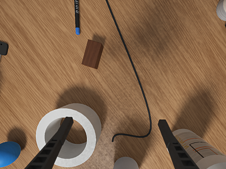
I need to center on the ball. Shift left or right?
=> left
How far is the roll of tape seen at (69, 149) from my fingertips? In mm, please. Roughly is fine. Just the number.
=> 163
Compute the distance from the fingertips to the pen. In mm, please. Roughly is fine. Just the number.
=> 216
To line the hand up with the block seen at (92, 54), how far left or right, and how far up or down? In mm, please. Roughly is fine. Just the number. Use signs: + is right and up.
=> [-45, 45]
